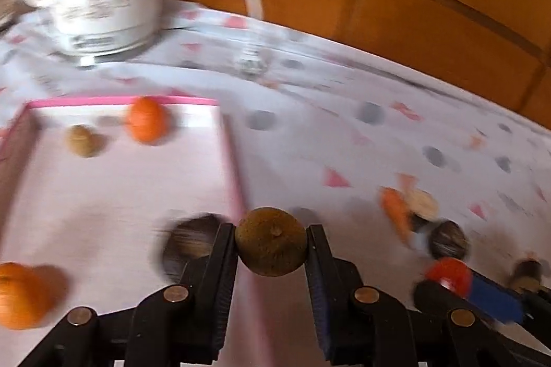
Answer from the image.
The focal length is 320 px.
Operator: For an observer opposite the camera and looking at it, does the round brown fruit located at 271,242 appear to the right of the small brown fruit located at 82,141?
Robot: No
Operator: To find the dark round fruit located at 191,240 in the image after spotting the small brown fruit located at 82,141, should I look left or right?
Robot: Right
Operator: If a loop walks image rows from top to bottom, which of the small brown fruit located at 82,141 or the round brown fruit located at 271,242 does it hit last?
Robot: The round brown fruit
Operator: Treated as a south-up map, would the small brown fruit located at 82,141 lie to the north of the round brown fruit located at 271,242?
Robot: No
